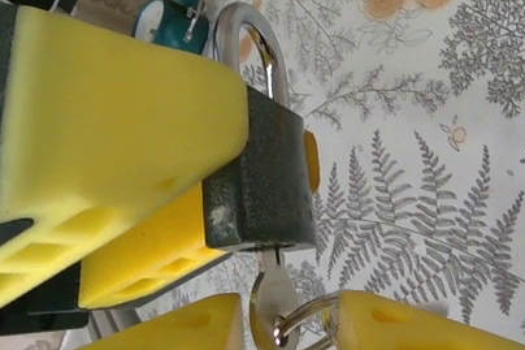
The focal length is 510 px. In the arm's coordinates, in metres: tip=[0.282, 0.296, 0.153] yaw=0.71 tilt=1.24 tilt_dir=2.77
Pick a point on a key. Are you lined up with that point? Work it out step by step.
Key: pixel (270, 299)
Going straight down, the gripper lands at: (290, 316)
Offset right in the picture ~ 0.000 m
Offset up in the picture ~ 0.003 m
Picture right, in the arm's axes = (cos(yaw), sin(yaw)) = (cos(0.71), sin(0.71)) = (0.758, 0.652)
Picture up, in the arm's axes = (-sin(yaw), cos(yaw)) = (-0.652, 0.758)
Move = offset right * picture right + offset up * picture up = 0.000 * (0.758, 0.652) + 0.003 * (-0.652, 0.758) = (-0.002, 0.002) m
Target = tip + move = (0.282, 0.296) + (-0.002, 0.002) = (0.280, 0.298) m
Length of the move = sqrt((-0.002)**2 + 0.002**2) = 0.003 m
Lined up (within 0.02 m)? 0.003 < 0.02, so yes
